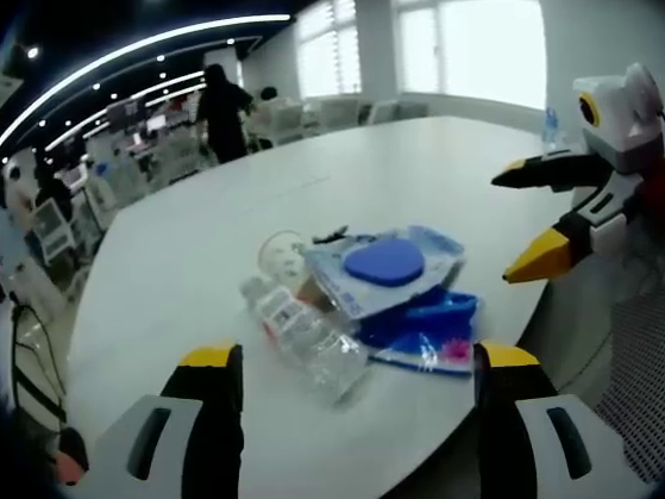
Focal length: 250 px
[INFO] nearest pick (the surface at column 340, row 76, the surface at column 284, row 320): the surface at column 284, row 320
[INFO] the surface at column 164, row 210 camera depth: 67.5 centimetres
[INFO] closer one (the surface at column 494, row 139, the surface at column 200, row 168): the surface at column 494, row 139
[INFO] depth at the surface at column 353, row 160: 77.2 centimetres
[INFO] range the surface at column 259, row 355 to the surface at column 164, row 210: 67.0 centimetres
[INFO] the surface at column 259, row 355 depth (from camera): 24.8 centimetres
